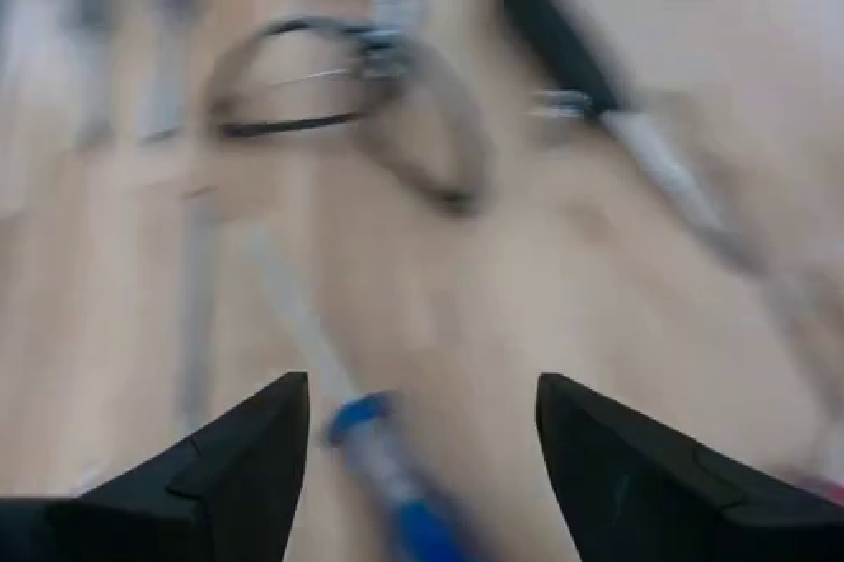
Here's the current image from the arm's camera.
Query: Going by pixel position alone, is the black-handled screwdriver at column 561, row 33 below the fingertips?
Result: No.
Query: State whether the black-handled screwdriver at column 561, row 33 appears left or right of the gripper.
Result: Right, no doubt.
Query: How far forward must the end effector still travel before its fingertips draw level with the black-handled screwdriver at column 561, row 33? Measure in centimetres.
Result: Roughly 17.4 centimetres ahead of the tips.
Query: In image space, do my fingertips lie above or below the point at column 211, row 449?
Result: In the camera image, the fingertips are above the point at column 211, row 449.
